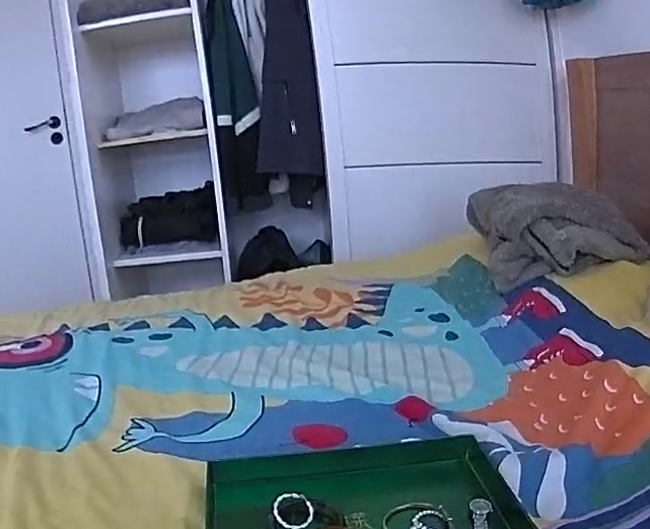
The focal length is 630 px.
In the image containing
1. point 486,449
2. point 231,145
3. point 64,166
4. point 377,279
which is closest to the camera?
point 486,449

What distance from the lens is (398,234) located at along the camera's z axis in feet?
6.132

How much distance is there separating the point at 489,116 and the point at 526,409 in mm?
1252

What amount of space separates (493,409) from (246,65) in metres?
1.394

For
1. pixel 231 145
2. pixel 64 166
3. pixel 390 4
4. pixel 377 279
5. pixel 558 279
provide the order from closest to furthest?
pixel 558 279
pixel 377 279
pixel 390 4
pixel 231 145
pixel 64 166

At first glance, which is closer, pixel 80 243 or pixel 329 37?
pixel 329 37

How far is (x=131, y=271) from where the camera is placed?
1984 millimetres

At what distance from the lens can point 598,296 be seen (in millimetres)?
950

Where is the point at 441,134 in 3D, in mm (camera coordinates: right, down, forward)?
(357, -384, 1817)

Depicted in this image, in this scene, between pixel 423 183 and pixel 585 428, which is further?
pixel 423 183

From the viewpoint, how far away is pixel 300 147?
1.812 m

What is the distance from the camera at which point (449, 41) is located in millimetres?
1757

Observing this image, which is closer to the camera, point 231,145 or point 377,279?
point 377,279

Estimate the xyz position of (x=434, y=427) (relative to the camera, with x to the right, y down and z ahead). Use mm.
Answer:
(136, 188, 723)

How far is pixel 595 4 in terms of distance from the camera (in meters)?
1.482

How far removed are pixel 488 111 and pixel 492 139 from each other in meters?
0.085

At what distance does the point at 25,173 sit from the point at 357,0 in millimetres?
1451

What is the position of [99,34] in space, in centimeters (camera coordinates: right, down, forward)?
(-67.3, -75.8, 181.7)

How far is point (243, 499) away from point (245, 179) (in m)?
1.383

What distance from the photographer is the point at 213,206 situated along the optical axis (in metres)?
1.953

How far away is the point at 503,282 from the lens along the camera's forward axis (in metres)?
1.106

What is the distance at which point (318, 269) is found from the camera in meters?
1.526

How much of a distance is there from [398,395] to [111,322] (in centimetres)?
68.1
